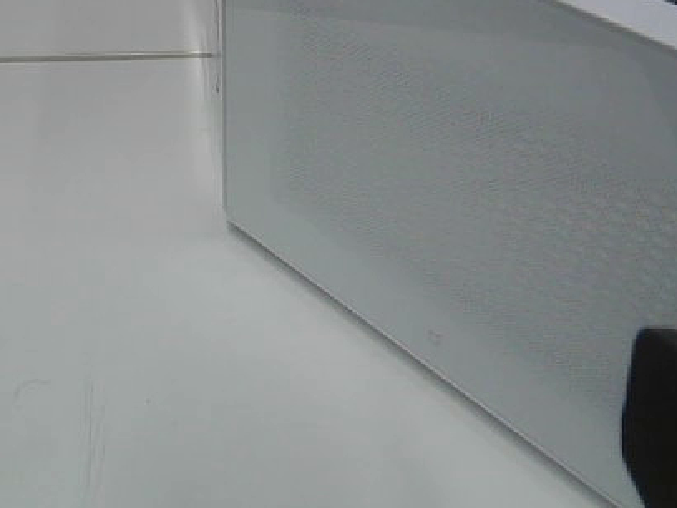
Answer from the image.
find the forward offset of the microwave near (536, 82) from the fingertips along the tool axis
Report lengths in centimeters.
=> Estimated 22.4 cm.
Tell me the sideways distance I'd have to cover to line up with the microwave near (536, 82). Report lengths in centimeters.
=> About 9.4 cm to the right, I think.
